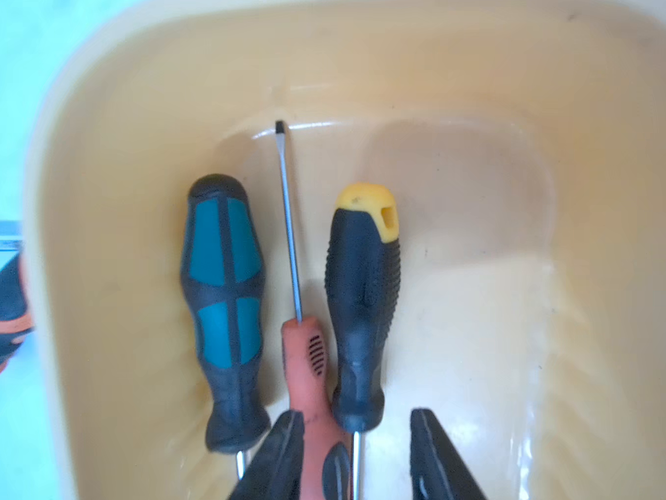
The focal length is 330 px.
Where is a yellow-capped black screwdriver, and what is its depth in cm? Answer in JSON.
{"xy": [361, 301], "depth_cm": 11.0}
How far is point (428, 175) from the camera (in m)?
0.127
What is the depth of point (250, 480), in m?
0.067
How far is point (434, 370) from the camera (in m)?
0.137
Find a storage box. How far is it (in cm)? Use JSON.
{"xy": [49, 199], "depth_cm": 8.4}
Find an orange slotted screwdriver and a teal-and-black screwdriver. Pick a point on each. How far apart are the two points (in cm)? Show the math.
Orange slotted screwdriver: at (311, 379), depth ≈ 12.6 cm
Teal-and-black screwdriver: at (224, 301), depth ≈ 11.7 cm
Difference in the image plane ≈ 4.1 cm
Depth difference = 12.6 − 11.7 = 0.9 cm
Straight-line distance = √(difference in the image plane² + depth difference²) = √(4.1² + 0.9²) = 4.2 cm
